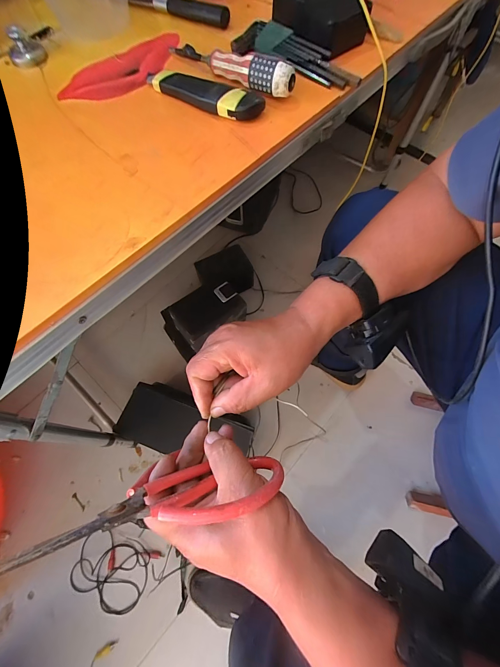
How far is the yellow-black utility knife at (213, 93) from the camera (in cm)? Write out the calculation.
Opposite edges: (147, 78), (263, 111)
Real span parallel to the image plane ≈ 14.4 cm
Apparent span = √((263 - 147)² + (111 - 78)²) = 121 px
Focal length ≈ 280 px
Distance = focal length × real span / apparent span = 280 × 14.4 / 121 = 33.3 cm
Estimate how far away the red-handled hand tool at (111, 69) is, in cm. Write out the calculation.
Opposite edges: (57, 96), (179, 43)
Real span parallel to the image plane ≈ 17.4 cm
Apparent span = √((179 - 57)² + (96 - 43)²) = 133 px
Distance = focal length × real span / apparent span = 280 × 17.4 / 133 = 36.6 cm
